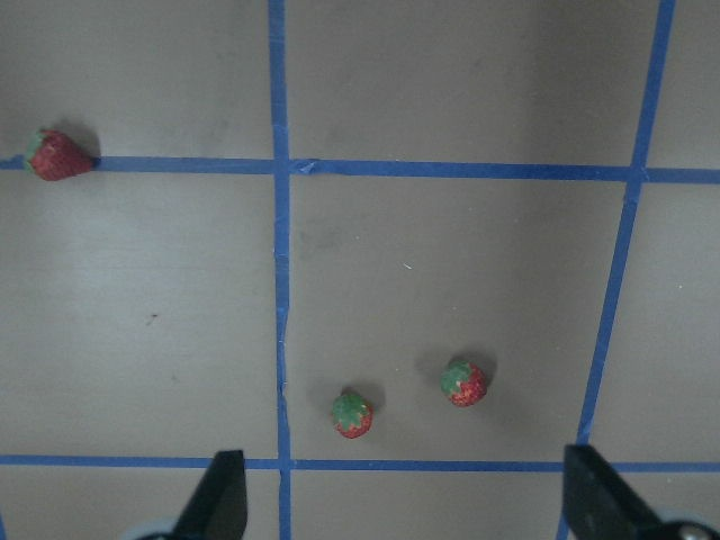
In terms of distance from the camera, does the point at (587, 507) exceed the point at (155, 388)?
Options: No | Yes
No
distance from camera to the point at (649, 325)?
Options: 9.4 inches | 15.1 inches
15.1 inches
What is the distance between the point at (649, 325) and the point at (676, 123), measured point to point?
Options: 3.3 inches | 1.9 inches | 1.1 inches | 5.7 inches
5.7 inches
